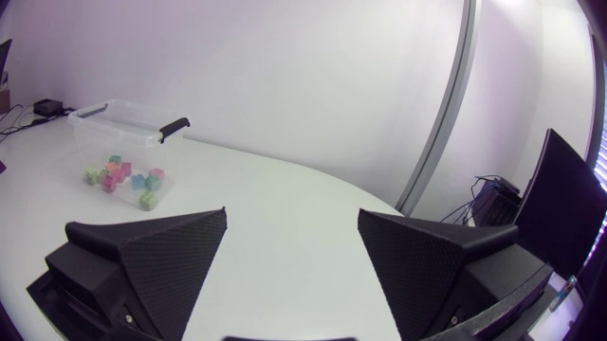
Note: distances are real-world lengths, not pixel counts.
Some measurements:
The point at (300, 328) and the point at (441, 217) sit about 1164 mm from each other.
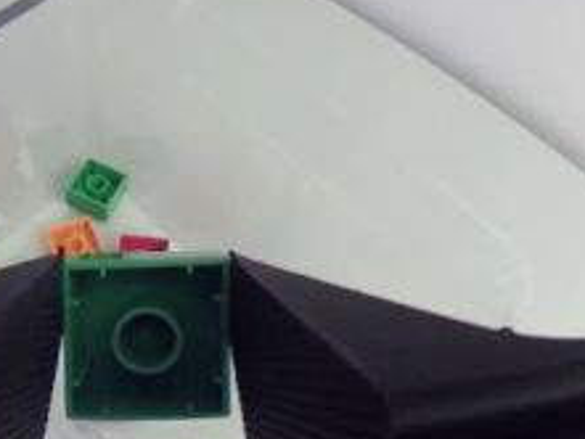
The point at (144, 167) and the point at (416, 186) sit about 193 mm from each other.
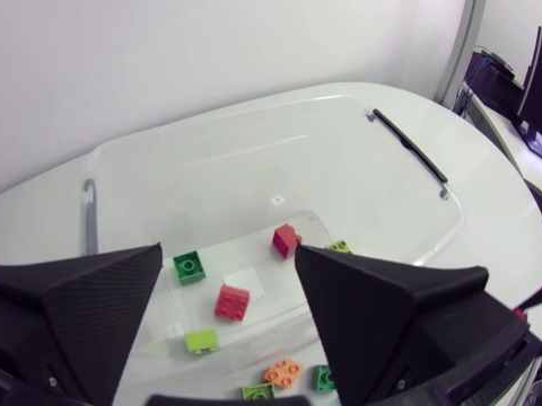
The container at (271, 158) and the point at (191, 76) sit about 300 mm from each other.
